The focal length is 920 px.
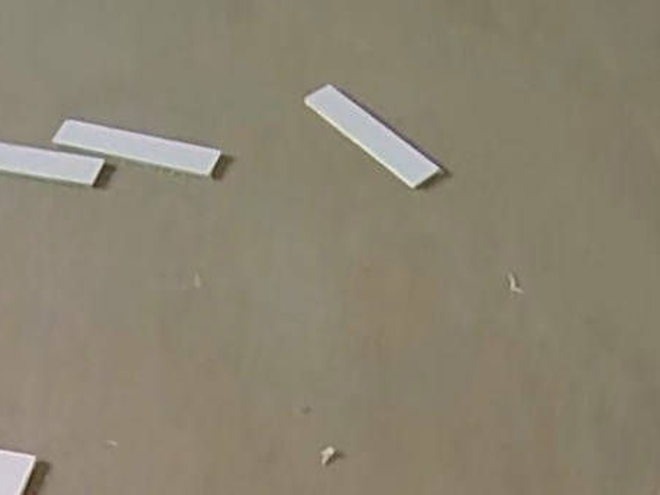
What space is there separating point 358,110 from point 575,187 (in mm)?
208

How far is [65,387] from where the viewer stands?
2.189ft

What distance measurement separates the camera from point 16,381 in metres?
0.67

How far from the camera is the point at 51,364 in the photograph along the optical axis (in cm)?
68.0

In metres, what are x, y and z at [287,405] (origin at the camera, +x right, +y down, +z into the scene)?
(-0.030, 0.112, 0.652)

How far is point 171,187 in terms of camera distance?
2.541 ft

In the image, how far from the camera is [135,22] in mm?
929

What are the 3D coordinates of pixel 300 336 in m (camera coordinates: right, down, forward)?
(-0.022, 0.067, 0.696)

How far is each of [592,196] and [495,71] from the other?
187 millimetres

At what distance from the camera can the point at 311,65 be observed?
88.5 centimetres

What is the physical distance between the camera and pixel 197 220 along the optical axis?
0.76 meters

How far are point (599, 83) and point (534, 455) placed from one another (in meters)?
0.39

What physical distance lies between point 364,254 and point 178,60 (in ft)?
0.97

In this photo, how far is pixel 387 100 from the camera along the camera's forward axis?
0.85m

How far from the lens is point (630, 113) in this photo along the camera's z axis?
0.81 m

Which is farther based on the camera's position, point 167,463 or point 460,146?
point 460,146

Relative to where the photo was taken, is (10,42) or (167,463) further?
(10,42)

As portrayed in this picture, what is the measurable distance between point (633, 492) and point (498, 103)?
0.39 metres

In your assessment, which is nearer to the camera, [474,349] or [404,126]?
[474,349]

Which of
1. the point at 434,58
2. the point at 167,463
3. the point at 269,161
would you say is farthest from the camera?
the point at 434,58

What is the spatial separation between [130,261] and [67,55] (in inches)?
11.05

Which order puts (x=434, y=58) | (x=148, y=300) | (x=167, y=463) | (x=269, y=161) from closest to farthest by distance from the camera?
(x=167, y=463) < (x=148, y=300) < (x=269, y=161) < (x=434, y=58)

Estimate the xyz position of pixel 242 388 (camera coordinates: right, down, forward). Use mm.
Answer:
(-63, 101, 664)
